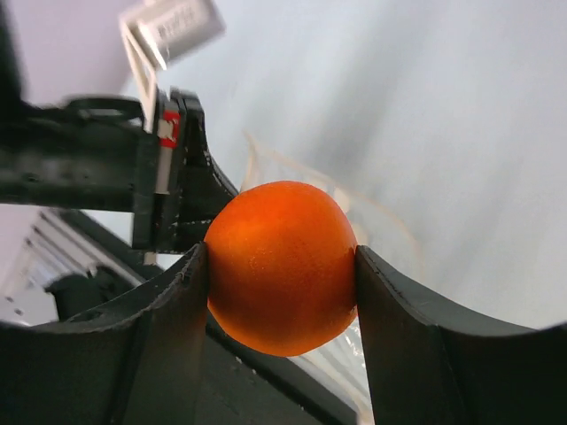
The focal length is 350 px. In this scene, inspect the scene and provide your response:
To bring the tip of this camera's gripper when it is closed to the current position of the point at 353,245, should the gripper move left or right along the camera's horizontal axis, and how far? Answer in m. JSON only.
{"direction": "right", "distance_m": 0.029}

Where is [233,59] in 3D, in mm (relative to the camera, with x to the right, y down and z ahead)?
(-91, -260, 577)

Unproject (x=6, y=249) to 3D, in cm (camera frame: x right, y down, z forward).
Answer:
(-54.8, 6.7, 66.8)

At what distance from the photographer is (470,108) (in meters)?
0.425

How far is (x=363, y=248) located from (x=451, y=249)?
1.017ft

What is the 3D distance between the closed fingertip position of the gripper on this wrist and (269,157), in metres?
0.384

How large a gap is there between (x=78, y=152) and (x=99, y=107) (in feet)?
0.106

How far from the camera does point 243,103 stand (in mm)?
554

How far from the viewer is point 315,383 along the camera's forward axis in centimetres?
43.5

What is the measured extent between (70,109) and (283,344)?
0.175 metres

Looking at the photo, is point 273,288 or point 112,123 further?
point 112,123

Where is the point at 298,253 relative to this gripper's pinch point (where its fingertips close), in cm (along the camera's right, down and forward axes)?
(0.5, -0.2, -1.8)

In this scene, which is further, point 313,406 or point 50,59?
point 50,59

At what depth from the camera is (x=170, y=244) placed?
22.6 centimetres

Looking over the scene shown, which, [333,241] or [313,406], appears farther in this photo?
[313,406]

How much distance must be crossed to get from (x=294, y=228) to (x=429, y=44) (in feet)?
1.444

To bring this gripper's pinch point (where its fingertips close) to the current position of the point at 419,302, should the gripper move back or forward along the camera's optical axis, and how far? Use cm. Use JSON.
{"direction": "back", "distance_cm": 6.1}

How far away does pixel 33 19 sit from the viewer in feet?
1.787

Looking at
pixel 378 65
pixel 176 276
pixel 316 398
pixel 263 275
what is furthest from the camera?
pixel 378 65

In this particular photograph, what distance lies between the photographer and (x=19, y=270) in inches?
26.64

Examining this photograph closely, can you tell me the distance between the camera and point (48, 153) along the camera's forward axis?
184 millimetres

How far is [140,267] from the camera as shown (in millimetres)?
575

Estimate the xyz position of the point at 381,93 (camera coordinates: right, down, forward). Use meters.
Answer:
(0.128, -0.166, 0.472)

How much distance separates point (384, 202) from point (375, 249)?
0.202ft

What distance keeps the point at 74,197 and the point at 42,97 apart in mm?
544

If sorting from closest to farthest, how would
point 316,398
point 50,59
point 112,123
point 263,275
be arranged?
point 263,275, point 112,123, point 316,398, point 50,59

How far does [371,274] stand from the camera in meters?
0.120
